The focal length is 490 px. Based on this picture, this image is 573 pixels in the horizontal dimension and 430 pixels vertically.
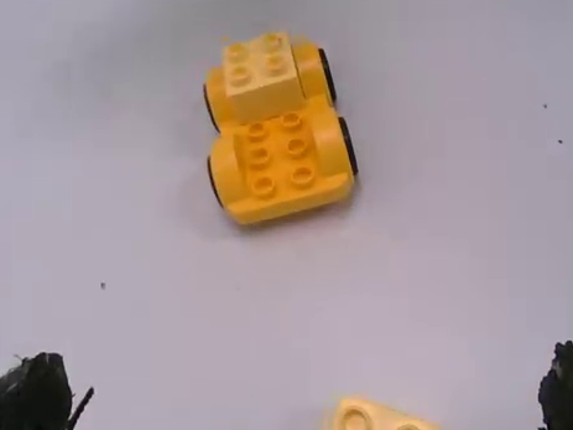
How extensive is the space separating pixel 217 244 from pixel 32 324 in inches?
3.44

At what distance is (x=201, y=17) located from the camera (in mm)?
307

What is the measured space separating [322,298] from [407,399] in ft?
0.156

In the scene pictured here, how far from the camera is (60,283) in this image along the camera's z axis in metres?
0.221

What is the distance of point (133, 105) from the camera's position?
0.277 m

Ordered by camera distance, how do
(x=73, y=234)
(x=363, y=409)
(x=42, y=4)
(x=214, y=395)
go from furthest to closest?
(x=42, y=4), (x=73, y=234), (x=214, y=395), (x=363, y=409)

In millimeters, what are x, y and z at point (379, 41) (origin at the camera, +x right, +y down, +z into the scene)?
(50, -93, 256)

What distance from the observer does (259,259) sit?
0.665 feet

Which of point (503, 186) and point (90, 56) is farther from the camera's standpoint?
point (90, 56)

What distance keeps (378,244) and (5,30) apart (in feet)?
1.093

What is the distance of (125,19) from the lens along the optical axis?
0.328m

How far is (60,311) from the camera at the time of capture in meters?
0.213

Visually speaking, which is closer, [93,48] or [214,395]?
[214,395]

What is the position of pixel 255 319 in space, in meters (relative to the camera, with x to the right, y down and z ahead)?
(-0.012, 0.040, 0.189)

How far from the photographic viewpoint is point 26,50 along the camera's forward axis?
0.338 metres

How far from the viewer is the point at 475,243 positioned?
0.600 feet

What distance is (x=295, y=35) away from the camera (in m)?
0.275

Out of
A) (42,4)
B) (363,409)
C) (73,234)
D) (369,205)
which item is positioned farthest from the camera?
(42,4)

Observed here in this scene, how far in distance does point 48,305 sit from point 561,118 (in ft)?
0.782

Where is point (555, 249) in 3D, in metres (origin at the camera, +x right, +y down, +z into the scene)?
(0.099, 0.013, 0.174)

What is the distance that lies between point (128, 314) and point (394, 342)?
0.109 meters

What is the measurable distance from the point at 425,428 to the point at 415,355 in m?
0.034

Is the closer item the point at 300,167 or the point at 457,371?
the point at 457,371
